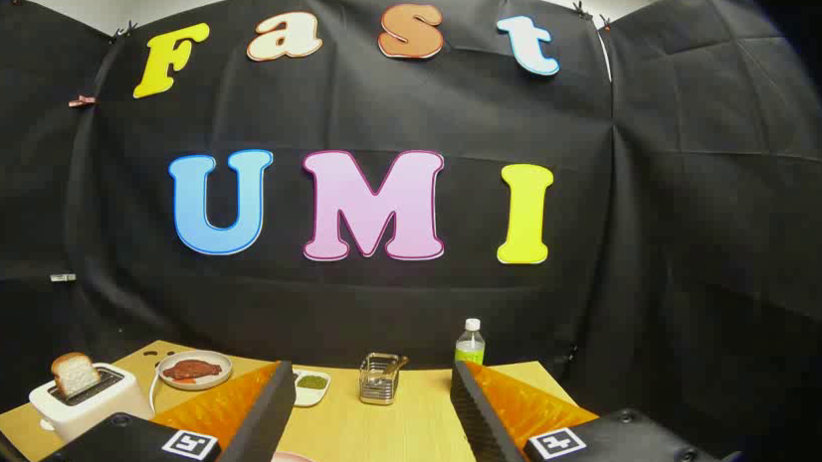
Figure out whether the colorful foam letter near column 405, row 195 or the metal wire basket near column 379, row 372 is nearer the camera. metal wire basket
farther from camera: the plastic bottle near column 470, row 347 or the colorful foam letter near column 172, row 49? colorful foam letter
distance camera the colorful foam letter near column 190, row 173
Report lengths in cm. 84.7
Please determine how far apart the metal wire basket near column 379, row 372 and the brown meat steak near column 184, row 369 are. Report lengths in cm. 51.6
